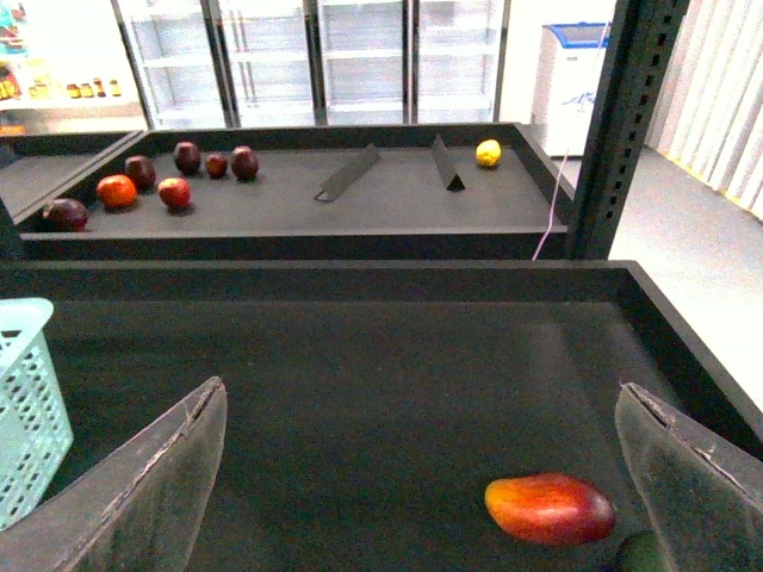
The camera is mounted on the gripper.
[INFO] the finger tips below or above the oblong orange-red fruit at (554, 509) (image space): above
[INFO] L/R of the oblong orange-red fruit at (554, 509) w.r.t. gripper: right
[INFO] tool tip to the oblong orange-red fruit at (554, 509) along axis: 21.4 centimeters
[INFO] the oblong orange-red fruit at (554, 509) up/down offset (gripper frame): 34.1 centimeters down
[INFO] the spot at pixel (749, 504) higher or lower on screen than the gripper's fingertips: lower
